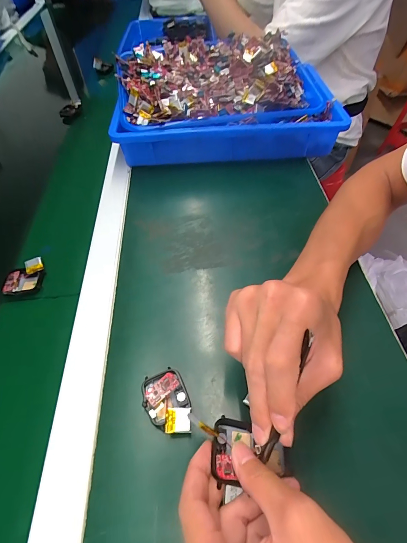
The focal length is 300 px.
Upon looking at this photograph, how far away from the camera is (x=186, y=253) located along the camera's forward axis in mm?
384

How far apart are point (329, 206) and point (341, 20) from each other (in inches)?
19.80

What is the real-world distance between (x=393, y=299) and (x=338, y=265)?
746 millimetres

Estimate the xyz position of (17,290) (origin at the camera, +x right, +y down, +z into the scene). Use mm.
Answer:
(-219, 22, 347)

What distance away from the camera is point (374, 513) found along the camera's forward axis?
0.22 m

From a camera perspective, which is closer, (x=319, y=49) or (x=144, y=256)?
(x=144, y=256)

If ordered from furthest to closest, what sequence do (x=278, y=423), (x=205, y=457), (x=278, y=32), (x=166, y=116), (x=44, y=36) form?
1. (x=44, y=36)
2. (x=278, y=32)
3. (x=166, y=116)
4. (x=205, y=457)
5. (x=278, y=423)

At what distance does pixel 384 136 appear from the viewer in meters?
1.61

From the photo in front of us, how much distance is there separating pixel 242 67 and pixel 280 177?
0.20m

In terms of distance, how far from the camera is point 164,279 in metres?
0.36

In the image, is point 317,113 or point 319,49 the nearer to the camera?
point 317,113

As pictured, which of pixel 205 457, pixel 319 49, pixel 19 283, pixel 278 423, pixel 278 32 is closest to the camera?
pixel 278 423

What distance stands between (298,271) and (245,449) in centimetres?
16.4

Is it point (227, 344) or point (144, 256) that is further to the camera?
point (144, 256)

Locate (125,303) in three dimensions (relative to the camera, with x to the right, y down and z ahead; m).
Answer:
(-0.087, 0.036, 0.331)

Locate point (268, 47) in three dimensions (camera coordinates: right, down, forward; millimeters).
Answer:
(116, -399, 526)

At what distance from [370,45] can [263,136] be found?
1.566ft

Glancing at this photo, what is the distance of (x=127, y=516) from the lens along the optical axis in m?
0.23

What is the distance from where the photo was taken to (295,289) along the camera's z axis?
20.2 centimetres

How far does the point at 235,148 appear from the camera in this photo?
47.6cm

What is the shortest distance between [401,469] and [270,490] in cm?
13.1

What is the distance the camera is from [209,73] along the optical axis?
52.1 centimetres

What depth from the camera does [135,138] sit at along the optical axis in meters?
0.44
